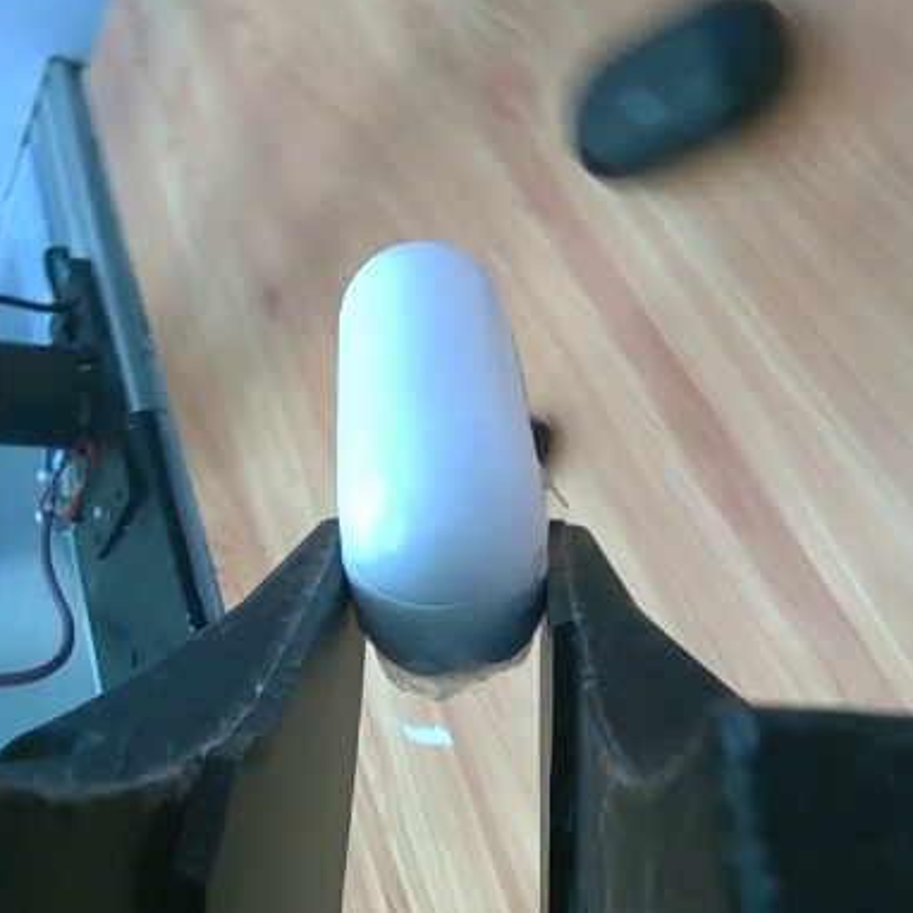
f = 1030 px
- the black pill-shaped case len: 2.4 inches.
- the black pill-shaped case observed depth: 9.8 inches.
